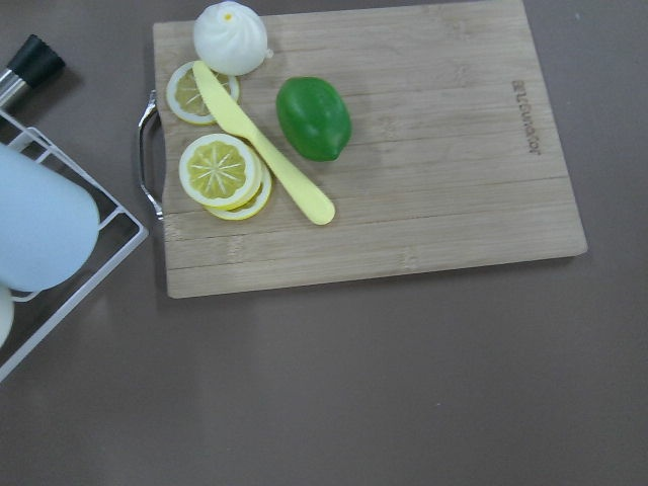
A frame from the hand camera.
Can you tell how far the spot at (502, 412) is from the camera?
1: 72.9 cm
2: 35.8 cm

2

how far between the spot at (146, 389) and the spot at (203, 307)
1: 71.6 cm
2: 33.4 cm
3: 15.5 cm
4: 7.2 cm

4

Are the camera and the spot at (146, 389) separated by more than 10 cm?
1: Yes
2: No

1

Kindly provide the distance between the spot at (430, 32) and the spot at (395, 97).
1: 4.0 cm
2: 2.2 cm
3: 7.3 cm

3

